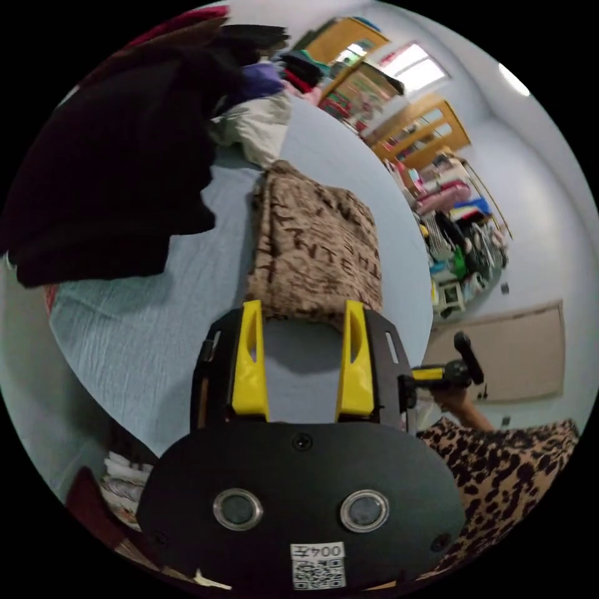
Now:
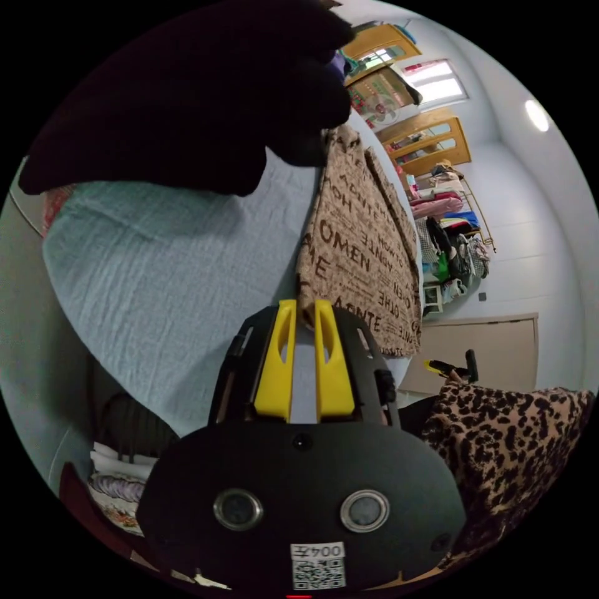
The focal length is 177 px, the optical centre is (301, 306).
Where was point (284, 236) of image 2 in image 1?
[210, 270]
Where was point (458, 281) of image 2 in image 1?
[477, 275]
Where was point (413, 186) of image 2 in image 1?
[418, 181]
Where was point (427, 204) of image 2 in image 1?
[435, 198]
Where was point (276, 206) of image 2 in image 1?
[203, 245]
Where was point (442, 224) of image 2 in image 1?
[452, 217]
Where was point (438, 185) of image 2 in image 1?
[442, 175]
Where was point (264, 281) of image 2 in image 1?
[191, 312]
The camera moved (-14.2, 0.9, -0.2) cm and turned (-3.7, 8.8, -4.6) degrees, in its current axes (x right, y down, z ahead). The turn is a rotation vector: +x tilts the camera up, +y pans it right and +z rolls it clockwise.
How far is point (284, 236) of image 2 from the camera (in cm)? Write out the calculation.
Match in image 1: (210, 270)
Lens distortion: too large to triangulate
Depth ≈ 21.3 cm
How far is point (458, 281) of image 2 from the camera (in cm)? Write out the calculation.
Match in image 1: (477, 275)
Lens distortion: too large to triangulate
Depth ≈ 164.6 cm
